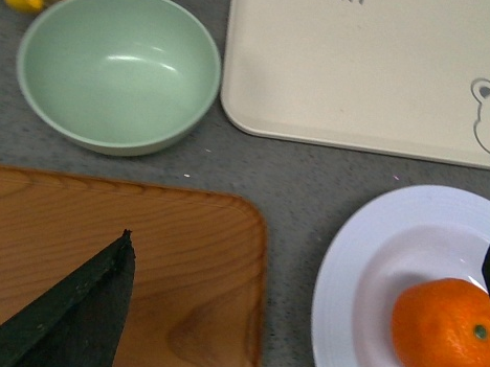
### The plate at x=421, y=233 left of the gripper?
No.

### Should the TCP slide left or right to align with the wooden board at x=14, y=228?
Left for the wooden board at x=14, y=228.

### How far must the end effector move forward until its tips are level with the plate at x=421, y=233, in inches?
The plate at x=421, y=233: 7.1 inches.

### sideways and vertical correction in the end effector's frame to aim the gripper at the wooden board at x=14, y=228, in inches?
You'd move 6.9 inches to the left and 3.9 inches down.

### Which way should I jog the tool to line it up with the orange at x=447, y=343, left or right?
Right, judging by the image.

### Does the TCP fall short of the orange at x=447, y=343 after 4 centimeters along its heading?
Yes.

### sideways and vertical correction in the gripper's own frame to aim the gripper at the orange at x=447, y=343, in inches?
In the gripper frame, pointing the fingers straight at the orange at x=447, y=343 calls for a shift of 3.9 inches to the right and 5.7 inches down.

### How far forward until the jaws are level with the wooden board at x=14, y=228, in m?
Still 0.142 meters.

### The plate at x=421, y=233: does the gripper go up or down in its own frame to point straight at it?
To aim directly at the plate at x=421, y=233, the end effector must shift, in its own frame, down.

